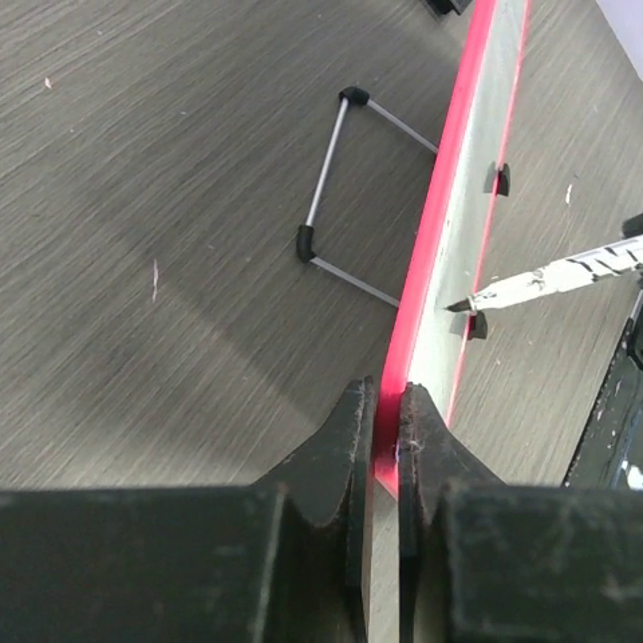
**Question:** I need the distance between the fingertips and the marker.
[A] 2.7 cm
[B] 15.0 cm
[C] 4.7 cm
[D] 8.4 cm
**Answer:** D

